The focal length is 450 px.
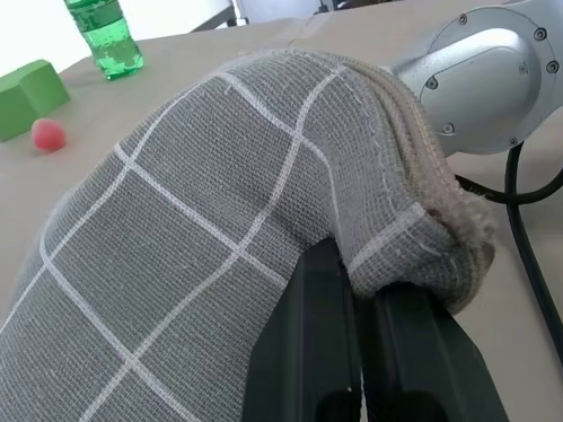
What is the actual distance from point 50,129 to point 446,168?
0.474 m

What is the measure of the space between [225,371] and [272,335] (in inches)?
1.19

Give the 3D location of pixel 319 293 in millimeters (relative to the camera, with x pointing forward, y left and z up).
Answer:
(70, -6, -13)

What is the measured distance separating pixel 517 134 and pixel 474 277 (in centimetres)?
14.7

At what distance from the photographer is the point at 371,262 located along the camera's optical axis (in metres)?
0.070

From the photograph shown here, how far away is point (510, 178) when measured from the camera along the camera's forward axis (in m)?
0.214

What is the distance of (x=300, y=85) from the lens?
0.101 metres

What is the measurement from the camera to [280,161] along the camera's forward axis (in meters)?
0.104

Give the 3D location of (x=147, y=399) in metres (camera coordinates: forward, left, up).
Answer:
(0.095, 0.028, -0.040)

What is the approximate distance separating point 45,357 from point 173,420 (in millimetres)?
39

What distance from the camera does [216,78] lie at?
0.117 metres

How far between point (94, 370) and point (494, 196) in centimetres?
18.3

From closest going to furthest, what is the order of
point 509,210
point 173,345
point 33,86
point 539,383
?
point 173,345 < point 539,383 < point 509,210 < point 33,86

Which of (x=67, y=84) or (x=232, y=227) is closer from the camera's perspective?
(x=232, y=227)

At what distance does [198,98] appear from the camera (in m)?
0.119

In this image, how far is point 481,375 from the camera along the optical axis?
59 millimetres

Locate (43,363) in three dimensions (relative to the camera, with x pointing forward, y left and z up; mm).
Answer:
(108, 56, -36)

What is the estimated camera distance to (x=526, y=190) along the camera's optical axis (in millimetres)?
212

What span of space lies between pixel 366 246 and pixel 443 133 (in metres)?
0.129

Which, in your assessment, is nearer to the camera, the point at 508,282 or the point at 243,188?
the point at 243,188

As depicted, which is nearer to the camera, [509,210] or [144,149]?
[144,149]

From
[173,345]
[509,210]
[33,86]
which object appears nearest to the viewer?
[173,345]

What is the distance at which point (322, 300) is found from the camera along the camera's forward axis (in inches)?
2.69
